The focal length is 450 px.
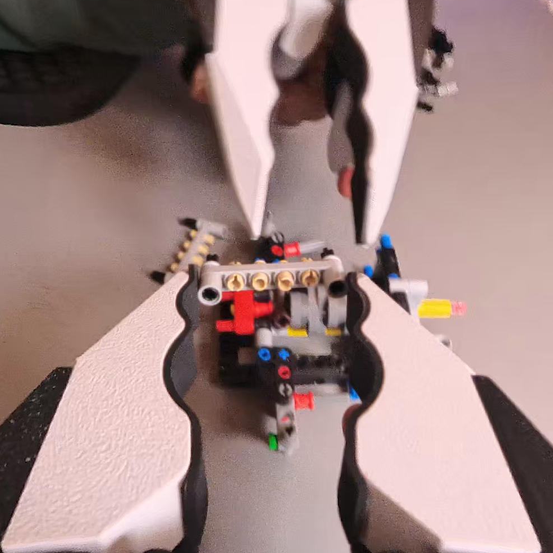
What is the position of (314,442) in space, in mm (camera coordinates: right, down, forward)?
(16, 73, 188)

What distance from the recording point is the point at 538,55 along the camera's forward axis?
0.370 m

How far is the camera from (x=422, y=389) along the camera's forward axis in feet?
0.282

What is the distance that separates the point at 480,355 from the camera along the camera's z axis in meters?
0.213

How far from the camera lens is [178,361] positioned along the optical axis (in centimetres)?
9.8

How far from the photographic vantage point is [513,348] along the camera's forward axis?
215 mm

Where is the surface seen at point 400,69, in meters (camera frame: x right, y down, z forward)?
(0.047, -0.077, 0.180)

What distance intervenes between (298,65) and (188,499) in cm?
20.5

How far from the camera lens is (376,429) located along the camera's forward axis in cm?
7.7

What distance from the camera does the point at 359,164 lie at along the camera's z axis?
0.174m

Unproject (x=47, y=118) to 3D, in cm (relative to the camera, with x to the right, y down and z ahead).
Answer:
(-15.4, -10.3, 31.7)

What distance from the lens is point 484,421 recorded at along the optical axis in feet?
0.257

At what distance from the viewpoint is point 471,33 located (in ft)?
1.286
